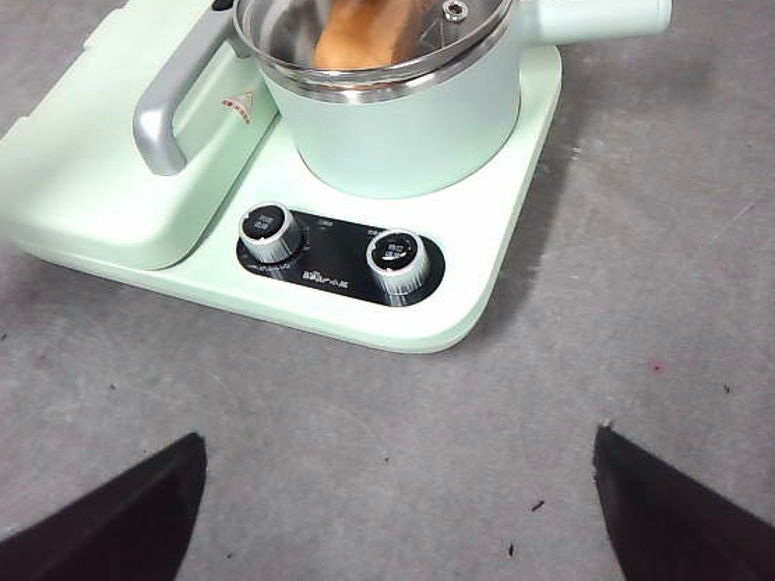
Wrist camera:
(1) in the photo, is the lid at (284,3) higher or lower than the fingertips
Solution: Higher
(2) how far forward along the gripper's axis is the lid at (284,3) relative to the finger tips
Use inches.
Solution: About 12 inches
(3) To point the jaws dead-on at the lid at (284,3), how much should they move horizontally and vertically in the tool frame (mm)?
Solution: 68 millimetres to the left, then 101 millimetres up
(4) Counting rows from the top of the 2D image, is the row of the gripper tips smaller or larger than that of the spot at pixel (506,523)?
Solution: Smaller
